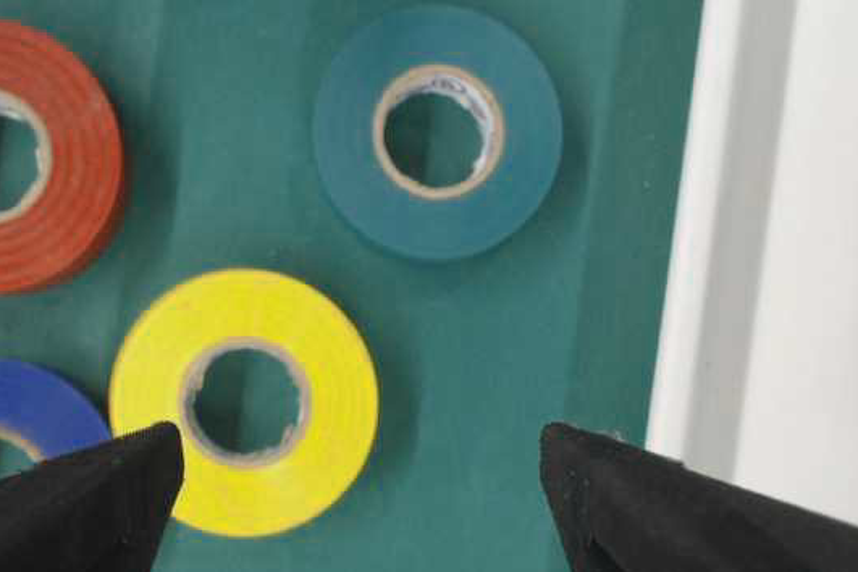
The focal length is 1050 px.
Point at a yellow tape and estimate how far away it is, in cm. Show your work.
Pixel: (265, 493)
Edge pixels: (171, 292), (326, 507)
Size in pixels = √((326 − 171)² + (507 − 292)²) = 265 px
Actual size ≈ 7.3 cm
Depth = focal length × actual size / size in pixels = 1050 × 7.3 / 265 = 28.9 cm
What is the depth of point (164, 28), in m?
0.297
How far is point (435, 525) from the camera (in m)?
0.314
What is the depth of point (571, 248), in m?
0.310
